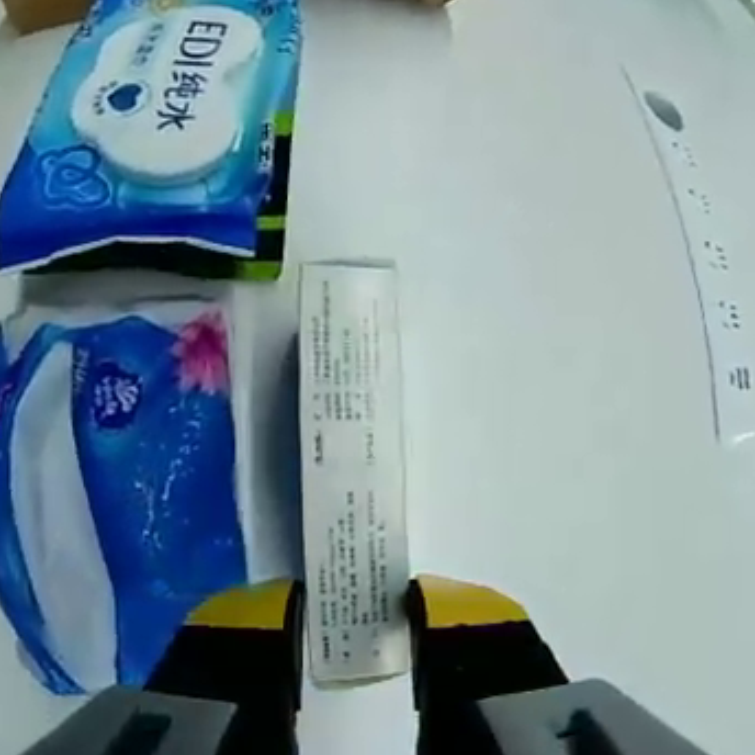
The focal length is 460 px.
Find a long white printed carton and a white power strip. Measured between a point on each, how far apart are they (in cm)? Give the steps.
Long white printed carton: at (354, 442), depth: about 12.1 cm
White power strip: at (710, 253), depth: about 23.5 cm
Difference across the image: about 25.7 cm
Depth difference = 23.5 - 12.1 = 11.4 cm
Distance = sqrt(difference across the image^2 + depth difference^2) = sqrt(25.7^2 + 11.4^2) = 28.1 cm
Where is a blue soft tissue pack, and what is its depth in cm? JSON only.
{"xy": [106, 486], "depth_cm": 11.1}
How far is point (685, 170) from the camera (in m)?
0.247
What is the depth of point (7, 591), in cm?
9.6
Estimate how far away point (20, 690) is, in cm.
13.5
